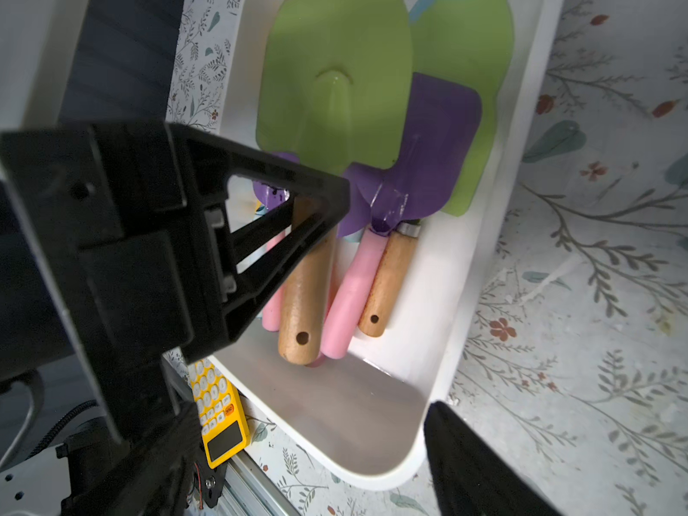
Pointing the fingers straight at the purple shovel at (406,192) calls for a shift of 2.3 inches to the right and 1.4 inches up.
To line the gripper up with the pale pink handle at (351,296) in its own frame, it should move 1.0 inches to the right and 1.4 inches down.
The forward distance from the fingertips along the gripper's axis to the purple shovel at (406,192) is 4.9 inches.
